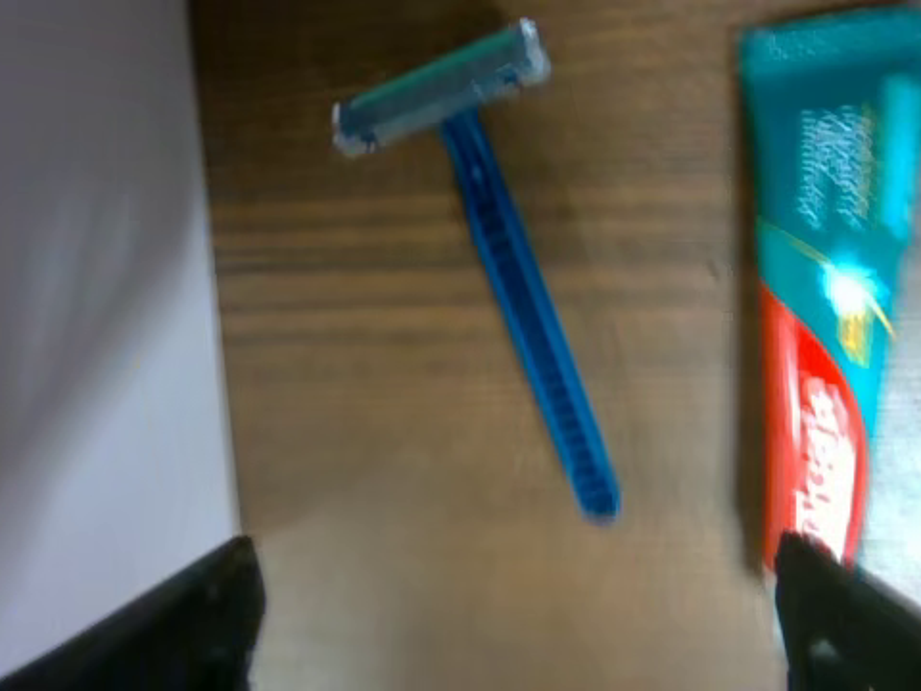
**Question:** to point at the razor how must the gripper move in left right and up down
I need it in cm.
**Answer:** Left by 1.3 cm / up by 6.5 cm

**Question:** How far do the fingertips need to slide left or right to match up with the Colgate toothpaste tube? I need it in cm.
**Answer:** Right by 6.4 cm

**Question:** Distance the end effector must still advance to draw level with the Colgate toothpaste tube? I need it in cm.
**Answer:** 5.5 cm

